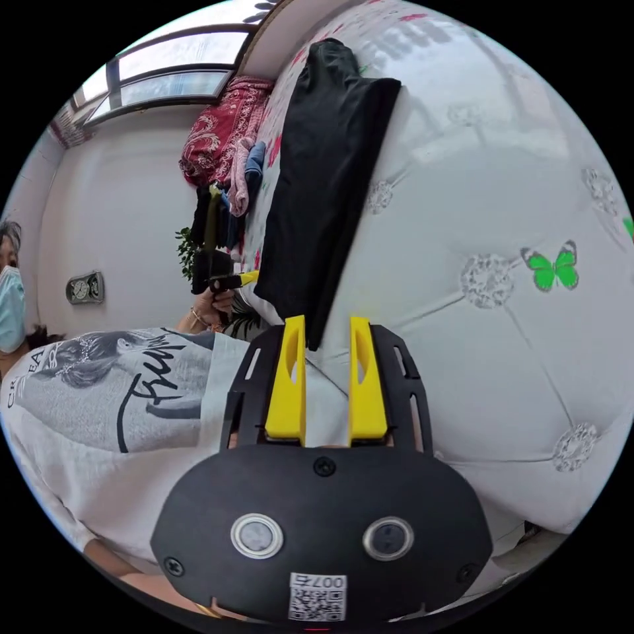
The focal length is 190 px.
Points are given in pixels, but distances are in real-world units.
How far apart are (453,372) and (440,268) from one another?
2.66 inches

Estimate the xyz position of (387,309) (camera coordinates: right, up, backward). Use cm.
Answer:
(5.9, 1.1, -14.3)

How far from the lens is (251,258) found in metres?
0.656

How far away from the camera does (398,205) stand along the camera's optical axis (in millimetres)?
125

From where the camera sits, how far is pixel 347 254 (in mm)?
182

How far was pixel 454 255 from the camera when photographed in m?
0.094

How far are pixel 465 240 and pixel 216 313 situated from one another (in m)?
0.444

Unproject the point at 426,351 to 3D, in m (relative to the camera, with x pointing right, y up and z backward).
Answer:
(0.078, -0.019, -0.114)

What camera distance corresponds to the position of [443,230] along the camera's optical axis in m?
0.097

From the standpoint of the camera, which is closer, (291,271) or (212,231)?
(291,271)

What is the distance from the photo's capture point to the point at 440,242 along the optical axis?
0.100 meters

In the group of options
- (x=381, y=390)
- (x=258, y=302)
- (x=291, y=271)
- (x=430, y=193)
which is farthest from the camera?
(x=258, y=302)

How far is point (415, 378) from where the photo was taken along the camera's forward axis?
0.251ft

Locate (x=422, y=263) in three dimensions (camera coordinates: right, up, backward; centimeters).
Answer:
(7.6, 4.2, -11.4)

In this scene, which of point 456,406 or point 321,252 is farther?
point 321,252

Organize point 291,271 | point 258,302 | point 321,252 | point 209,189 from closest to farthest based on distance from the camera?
1. point 321,252
2. point 291,271
3. point 258,302
4. point 209,189

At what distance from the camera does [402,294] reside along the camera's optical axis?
13.1 centimetres

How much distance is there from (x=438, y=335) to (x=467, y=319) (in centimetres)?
2.3

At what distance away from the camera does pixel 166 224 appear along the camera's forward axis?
118.8 centimetres

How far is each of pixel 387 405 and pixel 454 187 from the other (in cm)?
13.9

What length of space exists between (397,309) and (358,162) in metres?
0.146

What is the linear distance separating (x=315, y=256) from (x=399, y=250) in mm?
94
